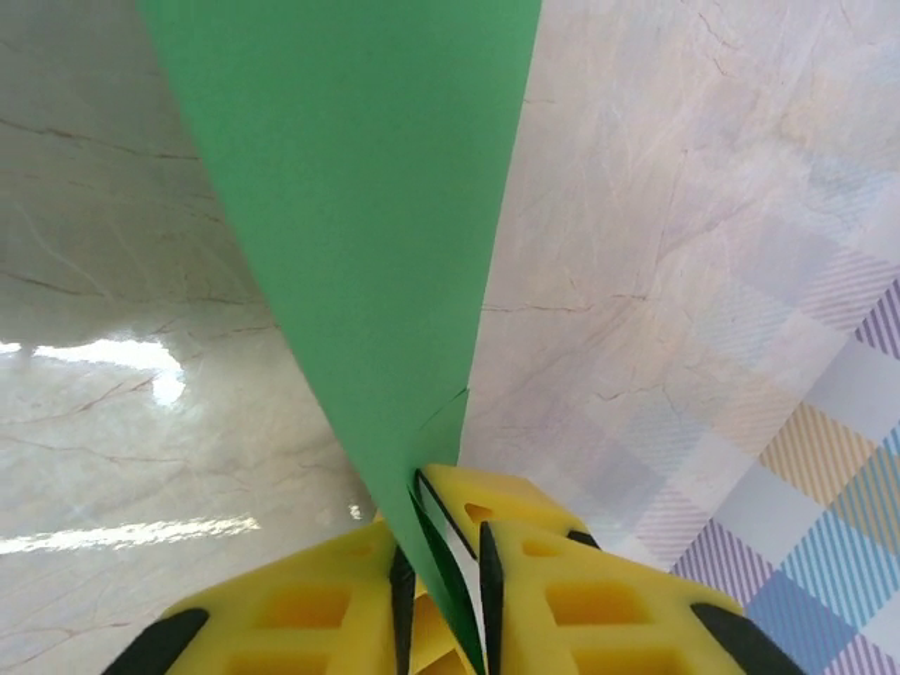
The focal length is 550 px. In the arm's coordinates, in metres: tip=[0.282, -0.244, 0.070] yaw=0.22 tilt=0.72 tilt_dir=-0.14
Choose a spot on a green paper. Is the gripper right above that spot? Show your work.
Green paper: pixel (355, 123)
Spot straight below the gripper: (294, 379)
Gap right in the picture ≈ 0.020 m
Gap up in the picture ≈ 0.054 m
Picture right, in the arm's axes = (cos(yaw), sin(yaw)) = (cos(0.22), sin(0.22)) = (0.976, 0.218)
Picture up, in the arm's axes = (-sin(yaw), cos(yaw)) = (-0.218, 0.976)
Move = gap right × picture right + gap up × picture up = 0.020 × (0.976, 0.218) + 0.054 × (-0.218, 0.976) = (0.008, 0.057) m
Target = tip + move = (0.282, -0.244) + (0.008, 0.057) = (0.290, -0.187) m
Distance to move = √(0.008² + 0.057²) = 0.058 m
Lined up (within 0.02 m)? 0.058 ≥ 0.02, so no
